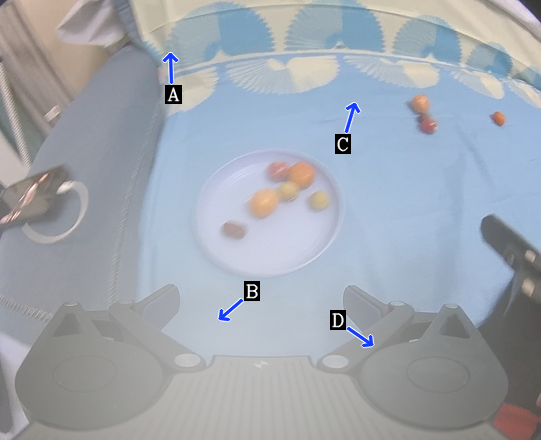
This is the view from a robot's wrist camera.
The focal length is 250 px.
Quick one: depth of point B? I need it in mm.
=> Approximately 288 millimetres
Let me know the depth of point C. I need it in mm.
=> Approximately 441 millimetres
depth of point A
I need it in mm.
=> Approximately 477 millimetres
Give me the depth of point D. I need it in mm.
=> Approximately 66 millimetres
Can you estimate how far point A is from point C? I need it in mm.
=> Approximately 444 millimetres
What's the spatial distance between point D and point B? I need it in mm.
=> Approximately 249 millimetres
